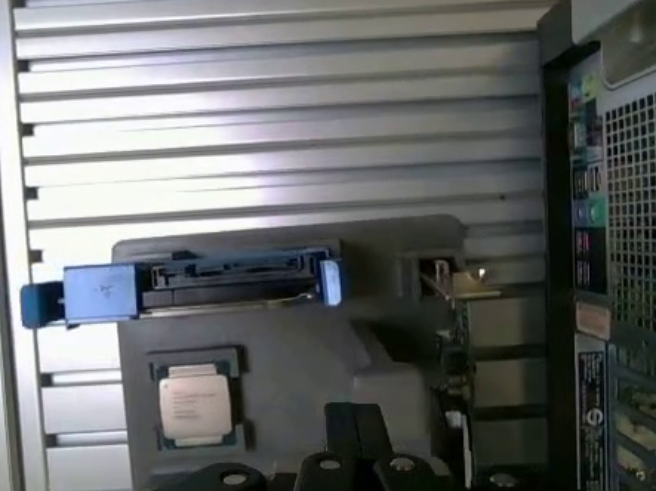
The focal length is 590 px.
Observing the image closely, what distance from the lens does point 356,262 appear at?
1.169 feet

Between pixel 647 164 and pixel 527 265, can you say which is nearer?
pixel 647 164

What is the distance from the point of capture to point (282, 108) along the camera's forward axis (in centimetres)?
35.9

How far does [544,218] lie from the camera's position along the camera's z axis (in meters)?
0.367

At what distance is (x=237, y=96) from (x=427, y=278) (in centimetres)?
15.9

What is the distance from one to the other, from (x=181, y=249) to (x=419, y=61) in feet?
0.608

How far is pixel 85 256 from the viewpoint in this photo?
13.98 inches

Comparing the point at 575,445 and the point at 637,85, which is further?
the point at 575,445

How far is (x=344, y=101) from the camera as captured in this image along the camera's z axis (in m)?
0.360

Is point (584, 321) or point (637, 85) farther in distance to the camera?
point (584, 321)

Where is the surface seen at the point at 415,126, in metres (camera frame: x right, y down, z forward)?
(0.053, -0.073, 0.362)

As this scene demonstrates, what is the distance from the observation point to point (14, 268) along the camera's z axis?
352 millimetres

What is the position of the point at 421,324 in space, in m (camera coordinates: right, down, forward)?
(0.056, 0.048, 0.352)

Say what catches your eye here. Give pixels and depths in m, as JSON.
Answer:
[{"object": "cpu", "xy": [194, 404], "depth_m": 0.336}, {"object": "grey holder", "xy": [277, 339], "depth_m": 0.354}]

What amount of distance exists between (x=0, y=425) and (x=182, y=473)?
0.387 ft

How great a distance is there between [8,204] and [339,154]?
207 millimetres

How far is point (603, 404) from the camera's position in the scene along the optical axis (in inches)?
13.70

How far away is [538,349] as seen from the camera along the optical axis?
0.369m
